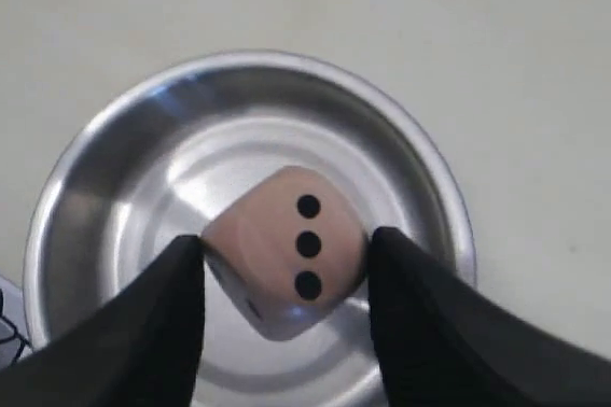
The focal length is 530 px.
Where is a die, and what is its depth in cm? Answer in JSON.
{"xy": [289, 246], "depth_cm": 11.1}
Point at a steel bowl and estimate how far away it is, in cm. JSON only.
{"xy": [203, 130], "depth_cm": 26.4}
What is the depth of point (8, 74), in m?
0.299
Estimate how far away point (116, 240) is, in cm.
25.9
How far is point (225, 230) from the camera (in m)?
0.114
